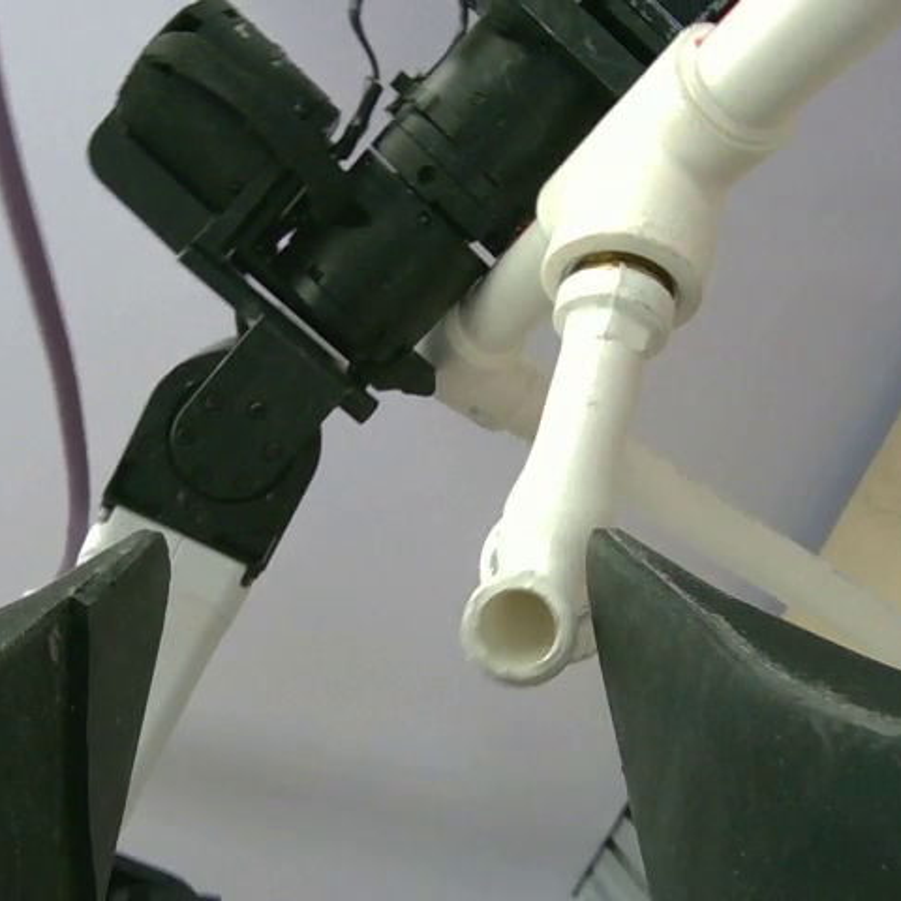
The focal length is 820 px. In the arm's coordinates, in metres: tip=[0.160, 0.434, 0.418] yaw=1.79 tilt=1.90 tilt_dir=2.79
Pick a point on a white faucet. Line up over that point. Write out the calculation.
White faucet: pixel (565, 492)
Where the gripper would land: (547, 648)
Error right in the picture: about 0.025 m
Error up in the picture: about 0.016 m
Picture right, in the arm's axes = (cos(yaw), sin(yaw)) = (cos(1.79), sin(1.79)) = (-0.217, 0.976)
Picture up, in the arm's axes = (-sin(yaw), cos(yaw)) = (-0.976, -0.217)
Move = error right * picture right + error up * picture up = 0.025 * (-0.217, 0.976) + 0.016 * (-0.976, -0.217) = (-0.021, 0.021) m
New position = tip + move = (0.160, 0.434) + (-0.021, 0.021) = (0.139, 0.455) m
Distance to move = sqrt((-0.021)^2 + 0.021^2) = 0.030 m
Already lined up (within 0.02 m)? 0.030 >= 0.02, so no
